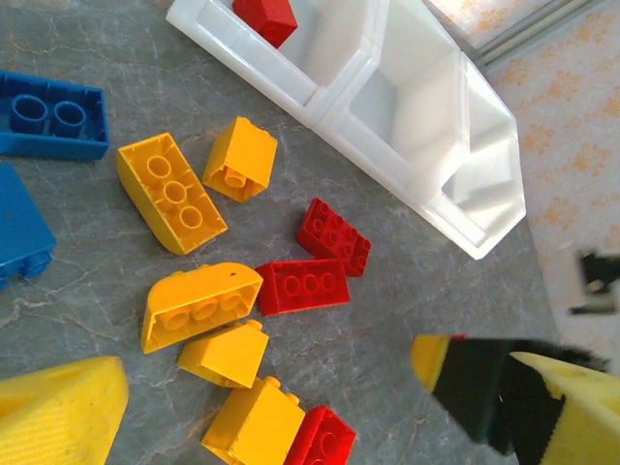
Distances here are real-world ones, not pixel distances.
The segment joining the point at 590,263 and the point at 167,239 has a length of 229 mm.
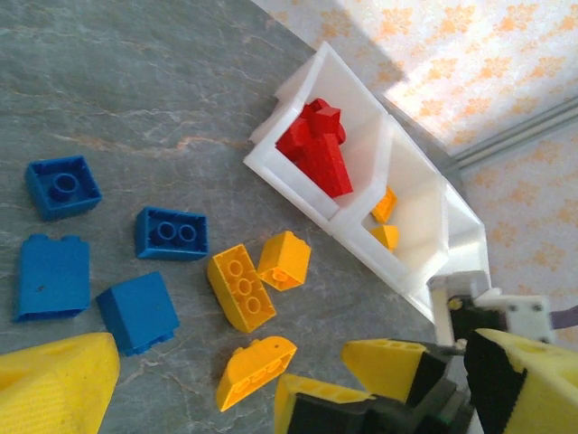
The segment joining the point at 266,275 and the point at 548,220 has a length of 652 mm.
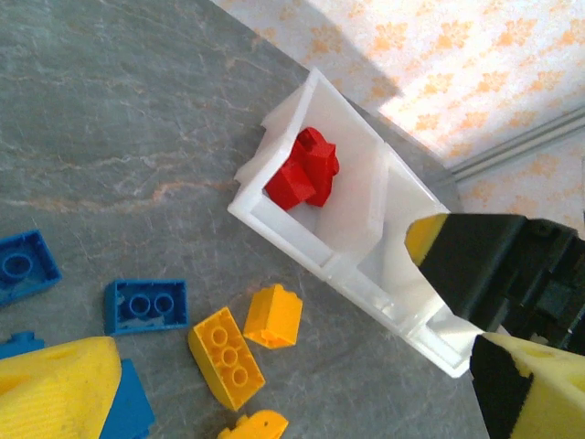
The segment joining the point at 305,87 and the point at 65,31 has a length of 206 mm.
